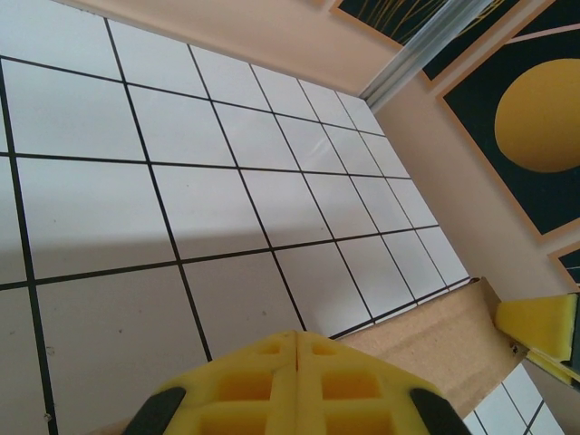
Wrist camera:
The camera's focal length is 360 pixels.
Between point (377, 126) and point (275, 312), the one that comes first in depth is point (275, 312).
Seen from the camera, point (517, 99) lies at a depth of 602 mm.
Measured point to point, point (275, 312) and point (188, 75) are 296 mm apart.
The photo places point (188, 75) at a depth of 426 mm.
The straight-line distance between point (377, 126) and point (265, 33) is 279 mm.
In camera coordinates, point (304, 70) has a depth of 640 mm.
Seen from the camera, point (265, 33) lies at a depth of 542 mm.
